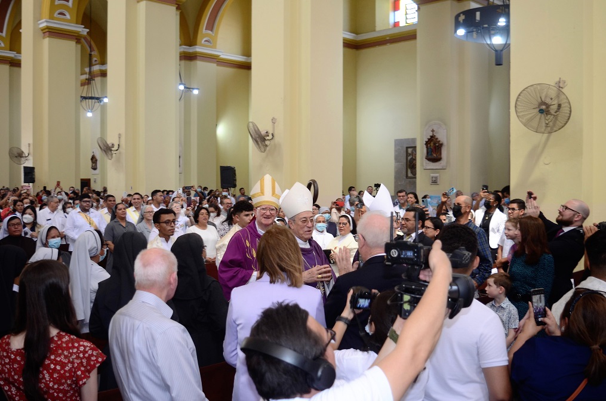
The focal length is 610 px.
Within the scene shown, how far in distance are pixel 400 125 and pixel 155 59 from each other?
8.86 metres

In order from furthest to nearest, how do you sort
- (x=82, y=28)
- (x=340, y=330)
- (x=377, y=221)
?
(x=82, y=28)
(x=377, y=221)
(x=340, y=330)

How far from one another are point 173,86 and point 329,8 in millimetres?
5850

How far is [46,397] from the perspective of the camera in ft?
8.92

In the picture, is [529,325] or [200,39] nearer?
[529,325]

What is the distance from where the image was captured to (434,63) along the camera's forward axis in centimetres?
1530

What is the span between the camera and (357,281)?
3.00 m

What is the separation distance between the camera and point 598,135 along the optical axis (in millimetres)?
7340

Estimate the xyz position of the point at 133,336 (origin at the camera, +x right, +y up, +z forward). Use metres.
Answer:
(-0.75, -0.60, 2.69)

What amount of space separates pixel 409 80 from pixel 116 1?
9.75 meters

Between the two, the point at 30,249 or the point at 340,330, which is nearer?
the point at 340,330

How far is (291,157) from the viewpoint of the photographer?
11258 mm

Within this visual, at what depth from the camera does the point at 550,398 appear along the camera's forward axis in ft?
8.29

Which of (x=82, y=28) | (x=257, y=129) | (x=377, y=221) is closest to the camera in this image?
(x=377, y=221)

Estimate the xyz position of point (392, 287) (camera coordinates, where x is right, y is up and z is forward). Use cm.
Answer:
(43, -42, 293)

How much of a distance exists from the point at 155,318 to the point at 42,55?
1917cm

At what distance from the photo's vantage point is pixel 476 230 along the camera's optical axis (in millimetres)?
5516

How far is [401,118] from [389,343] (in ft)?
63.1

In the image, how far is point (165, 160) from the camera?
1544 cm

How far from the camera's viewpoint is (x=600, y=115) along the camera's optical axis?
24.0ft

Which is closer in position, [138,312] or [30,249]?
[138,312]

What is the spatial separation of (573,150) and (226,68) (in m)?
18.3

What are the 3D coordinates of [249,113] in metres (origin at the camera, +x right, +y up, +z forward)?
(-2.15, 3.52, 24.64)
